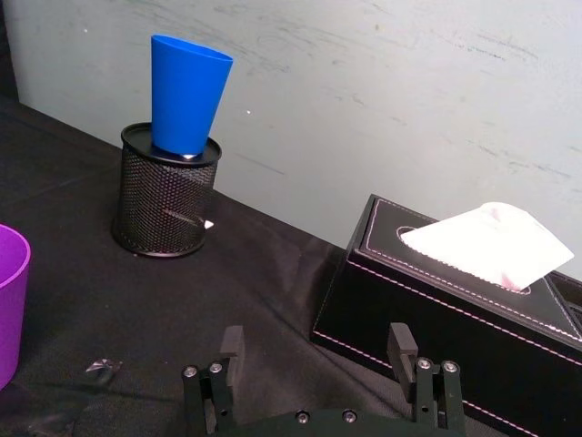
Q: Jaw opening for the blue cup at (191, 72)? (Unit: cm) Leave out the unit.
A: 5.1
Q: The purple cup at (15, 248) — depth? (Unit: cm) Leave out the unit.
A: 18.5
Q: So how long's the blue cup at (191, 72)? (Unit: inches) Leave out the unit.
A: 3.6
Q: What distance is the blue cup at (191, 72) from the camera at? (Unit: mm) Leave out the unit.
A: 258
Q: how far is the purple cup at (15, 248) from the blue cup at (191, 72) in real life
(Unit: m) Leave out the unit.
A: 0.159
